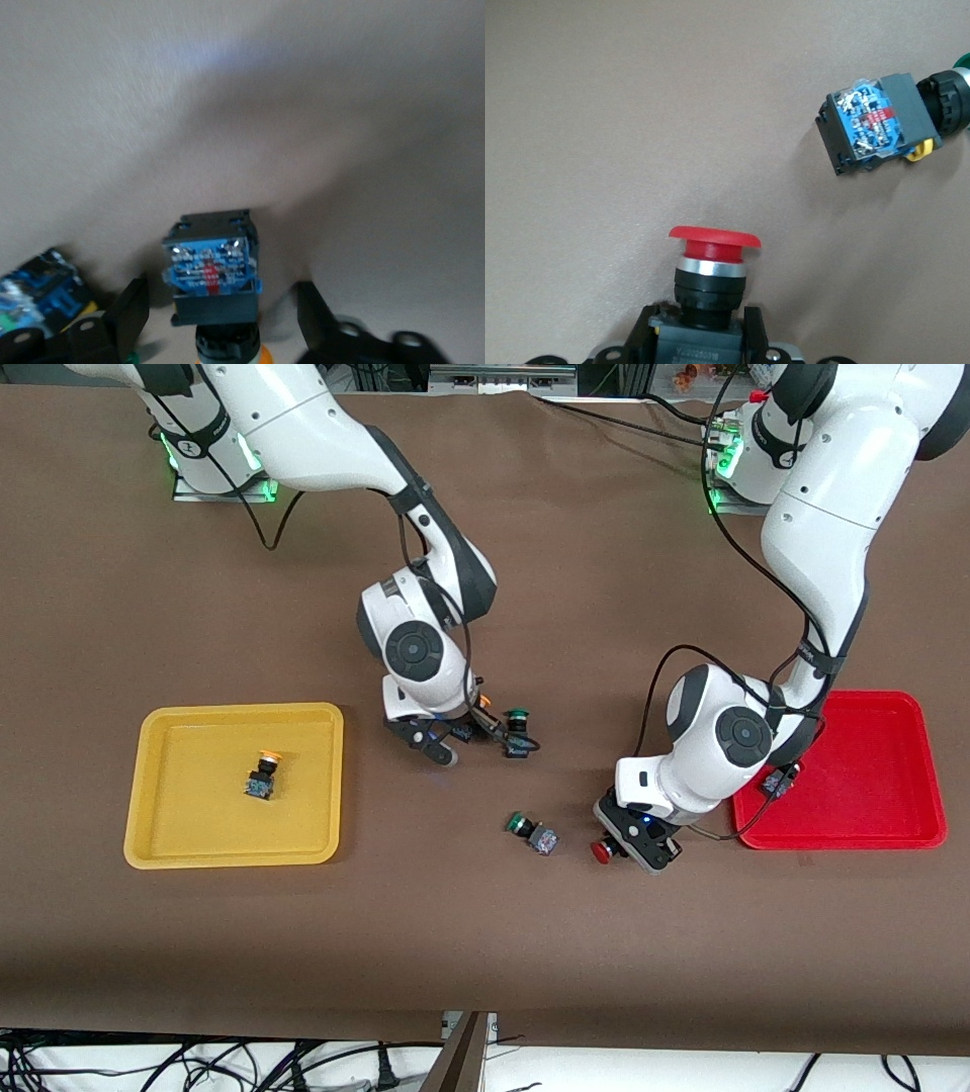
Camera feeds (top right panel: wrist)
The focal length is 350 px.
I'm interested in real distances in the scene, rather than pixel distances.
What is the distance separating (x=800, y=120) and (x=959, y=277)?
109 millimetres

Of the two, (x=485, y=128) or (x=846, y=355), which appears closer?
(x=846, y=355)

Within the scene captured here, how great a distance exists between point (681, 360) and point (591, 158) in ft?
0.348

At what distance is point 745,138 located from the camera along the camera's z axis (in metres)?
0.182

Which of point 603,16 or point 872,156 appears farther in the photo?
point 603,16

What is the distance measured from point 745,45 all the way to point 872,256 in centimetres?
12.9

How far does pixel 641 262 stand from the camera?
165 mm

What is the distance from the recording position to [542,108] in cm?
18.2

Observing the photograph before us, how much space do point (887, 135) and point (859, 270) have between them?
6.4 centimetres

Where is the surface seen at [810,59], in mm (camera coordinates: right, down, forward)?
(45, -66, 193)

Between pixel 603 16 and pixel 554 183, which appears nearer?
pixel 554 183

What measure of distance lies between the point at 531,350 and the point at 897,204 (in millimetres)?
187

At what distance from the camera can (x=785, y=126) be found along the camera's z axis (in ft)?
0.603

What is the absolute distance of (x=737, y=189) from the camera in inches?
6.89

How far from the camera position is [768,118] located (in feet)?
0.606

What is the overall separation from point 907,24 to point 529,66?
0.211 m

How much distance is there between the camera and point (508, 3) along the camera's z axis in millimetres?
196

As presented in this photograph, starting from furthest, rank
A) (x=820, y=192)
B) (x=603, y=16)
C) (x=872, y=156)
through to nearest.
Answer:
1. (x=603, y=16)
2. (x=820, y=192)
3. (x=872, y=156)

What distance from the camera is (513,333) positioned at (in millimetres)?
156

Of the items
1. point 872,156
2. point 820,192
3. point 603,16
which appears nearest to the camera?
point 872,156

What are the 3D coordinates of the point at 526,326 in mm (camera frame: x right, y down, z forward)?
(-93, 66, 157)

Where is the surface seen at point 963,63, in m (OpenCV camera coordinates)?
(0.113, -0.057, 0.171)

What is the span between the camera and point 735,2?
0.201 metres
